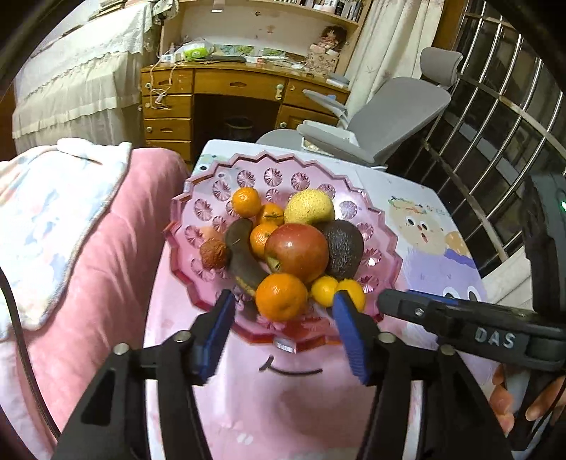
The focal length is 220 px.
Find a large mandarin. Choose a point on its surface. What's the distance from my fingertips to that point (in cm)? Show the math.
Where the fingertips would meet: at (281, 297), depth ~ 13.1 cm
Large mandarin: at (281, 296), depth ~ 17.5 cm
Ahead = object depth - fingertip depth = 17.5 - 13.1 = 4.4 cm
Right of the fingertips ~ 0.0 cm
Down from the fingertips ~ 1.1 cm
Total distance = sqrt(ahead**2 + right**2 + down**2) = sqrt(4.4**2 + 0.0**2 + 1.1**2) = 4.5 cm
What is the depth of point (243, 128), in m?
1.379
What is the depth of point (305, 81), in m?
0.899
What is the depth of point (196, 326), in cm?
8.6
